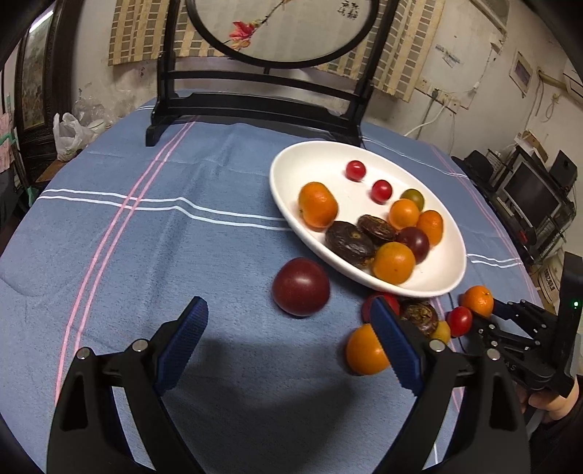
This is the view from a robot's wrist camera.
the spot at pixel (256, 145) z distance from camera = 12.6 inches
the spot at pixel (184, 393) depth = 4.1 inches
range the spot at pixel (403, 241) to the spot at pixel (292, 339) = 5.3 inches
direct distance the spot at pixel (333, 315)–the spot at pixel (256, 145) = 10.6 inches
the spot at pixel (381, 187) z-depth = 10.4 inches
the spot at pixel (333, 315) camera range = 6.6 inches
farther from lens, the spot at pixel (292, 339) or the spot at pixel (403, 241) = The spot at pixel (403, 241)
